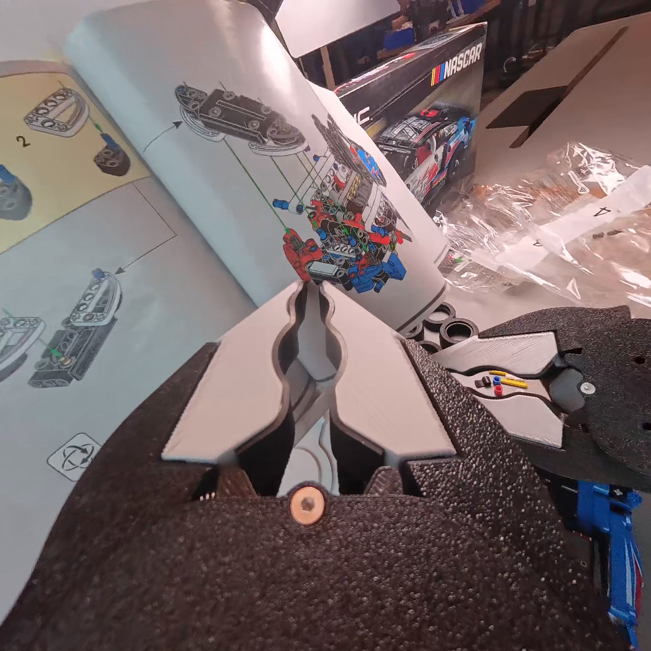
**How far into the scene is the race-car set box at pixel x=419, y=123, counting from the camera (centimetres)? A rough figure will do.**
39cm

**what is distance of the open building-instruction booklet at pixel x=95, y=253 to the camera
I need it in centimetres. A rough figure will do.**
12cm

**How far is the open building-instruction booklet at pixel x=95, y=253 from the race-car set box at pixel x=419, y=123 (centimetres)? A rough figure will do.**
42cm

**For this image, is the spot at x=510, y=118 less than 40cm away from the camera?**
No

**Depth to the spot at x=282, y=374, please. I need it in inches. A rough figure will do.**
3in

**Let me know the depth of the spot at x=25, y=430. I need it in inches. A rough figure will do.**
5in

